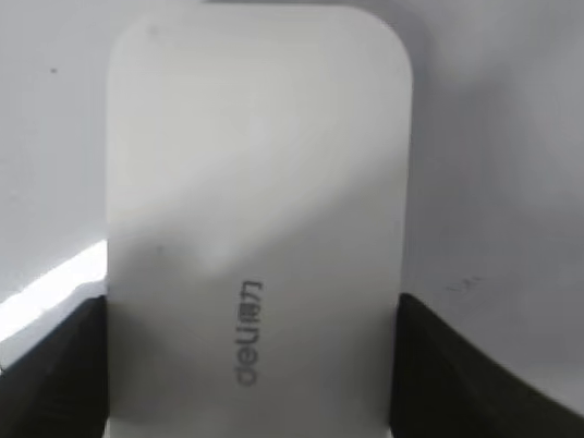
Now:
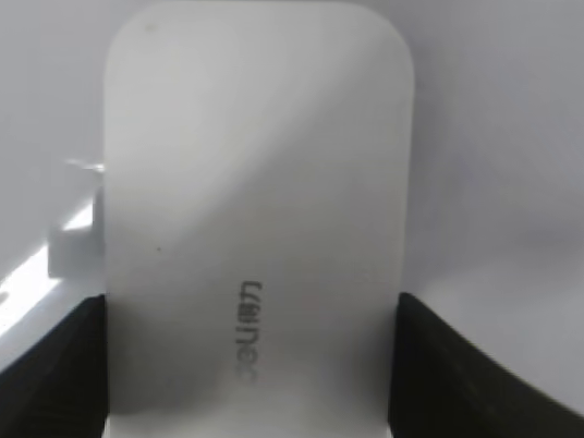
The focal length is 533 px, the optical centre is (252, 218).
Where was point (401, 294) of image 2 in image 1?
on the gripper
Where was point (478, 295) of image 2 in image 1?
out of view
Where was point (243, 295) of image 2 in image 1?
moved
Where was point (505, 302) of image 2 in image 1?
out of view
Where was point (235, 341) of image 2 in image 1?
moved
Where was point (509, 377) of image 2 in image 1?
on the gripper
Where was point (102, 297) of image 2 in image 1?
on the gripper
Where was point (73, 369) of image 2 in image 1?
on the gripper
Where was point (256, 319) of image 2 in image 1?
moved
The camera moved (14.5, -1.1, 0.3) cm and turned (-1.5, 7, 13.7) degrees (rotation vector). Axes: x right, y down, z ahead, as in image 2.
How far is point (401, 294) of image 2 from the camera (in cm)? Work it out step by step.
Same point in image 1: it moves with the camera, so can't triangulate
Depth by eye ≈ 11.8 cm
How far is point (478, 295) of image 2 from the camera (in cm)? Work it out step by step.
Same point in image 1: out of view, so can't triangulate
Depth by eye ≈ 17.0 cm
